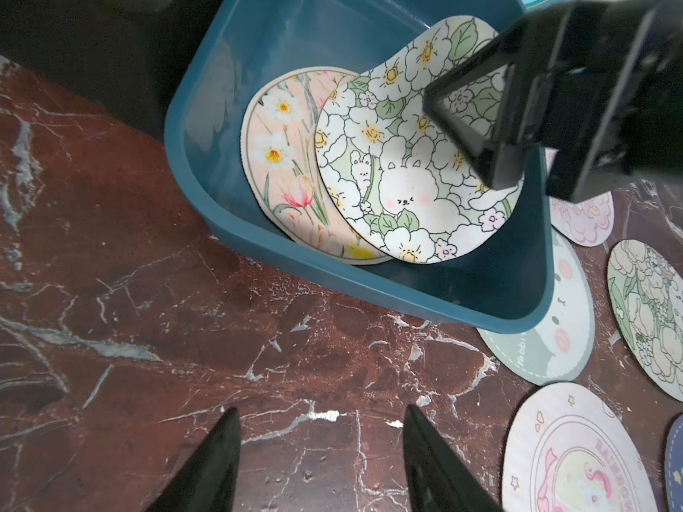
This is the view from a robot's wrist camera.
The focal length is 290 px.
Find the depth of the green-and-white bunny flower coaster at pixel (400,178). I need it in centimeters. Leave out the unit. 24.8
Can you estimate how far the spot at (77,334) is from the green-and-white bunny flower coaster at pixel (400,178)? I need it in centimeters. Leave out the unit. 24.2
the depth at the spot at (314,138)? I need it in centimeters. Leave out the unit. 23.7
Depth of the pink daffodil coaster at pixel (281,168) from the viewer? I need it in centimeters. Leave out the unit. 21.9
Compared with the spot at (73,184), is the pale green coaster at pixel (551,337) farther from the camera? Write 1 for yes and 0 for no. 1
